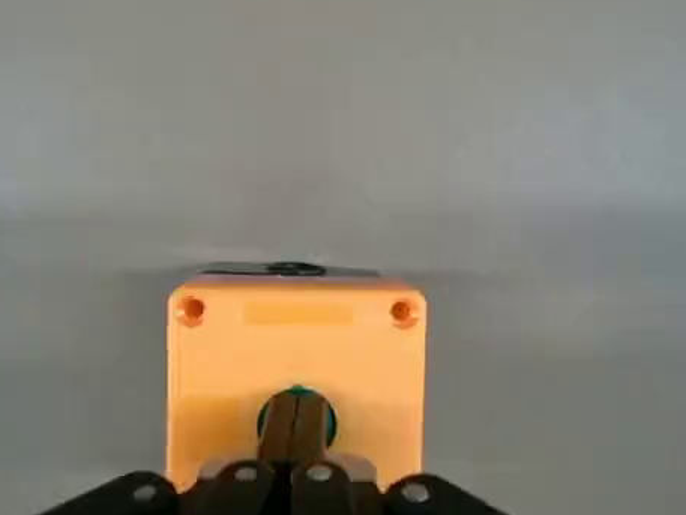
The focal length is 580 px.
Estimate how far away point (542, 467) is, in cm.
24.4
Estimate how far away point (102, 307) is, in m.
0.228
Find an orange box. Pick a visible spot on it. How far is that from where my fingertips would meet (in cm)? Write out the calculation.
Where the fingertips would meet: pixel (300, 427), depth ≈ 15.6 cm
Orange box: pixel (254, 334), depth ≈ 16.5 cm
Ahead = object depth - fingertip depth = 16.5 - 15.6 = 0.9 cm
Right of the fingertips ≈ -1.4 cm
Down from the fingertips ≈ -2.3 cm
Total distance = √(ahead² + right² + down²) = √(0.9² + (-1.4)² + (-2.3)²) = 2.8 cm
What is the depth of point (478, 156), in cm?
23.4
